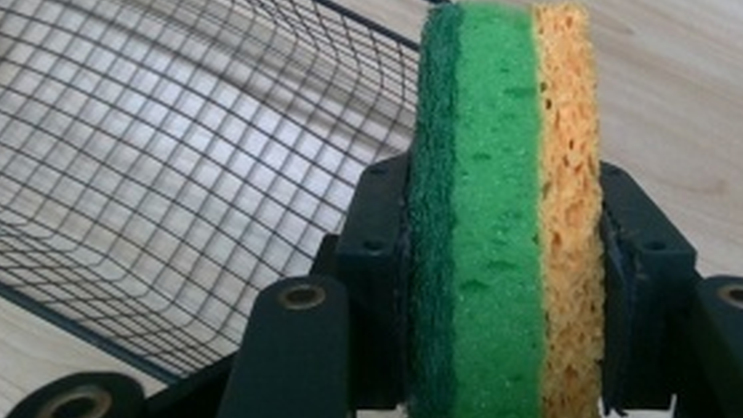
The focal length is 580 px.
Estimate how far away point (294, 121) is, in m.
0.286
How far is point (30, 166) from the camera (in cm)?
27.4
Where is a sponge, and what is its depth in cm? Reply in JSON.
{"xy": [507, 278], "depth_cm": 7.5}
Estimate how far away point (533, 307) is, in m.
0.074
